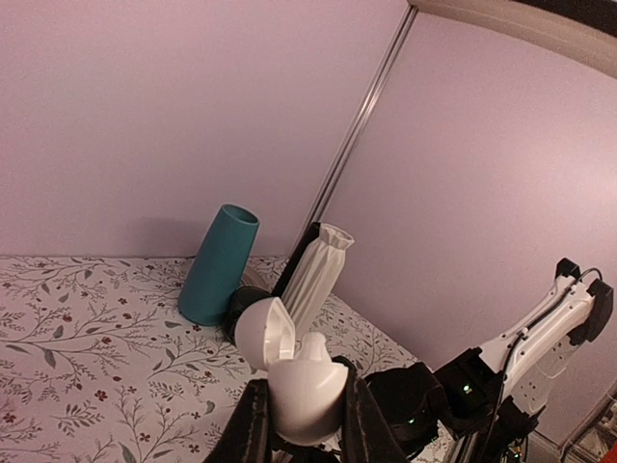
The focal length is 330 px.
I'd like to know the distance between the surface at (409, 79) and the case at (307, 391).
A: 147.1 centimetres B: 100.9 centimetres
B
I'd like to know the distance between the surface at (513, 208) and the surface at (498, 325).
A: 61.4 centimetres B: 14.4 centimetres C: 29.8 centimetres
C
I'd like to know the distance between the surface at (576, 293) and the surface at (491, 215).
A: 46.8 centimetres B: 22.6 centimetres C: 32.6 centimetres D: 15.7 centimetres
A
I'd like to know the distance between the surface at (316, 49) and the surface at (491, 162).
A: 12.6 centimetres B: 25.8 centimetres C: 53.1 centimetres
C
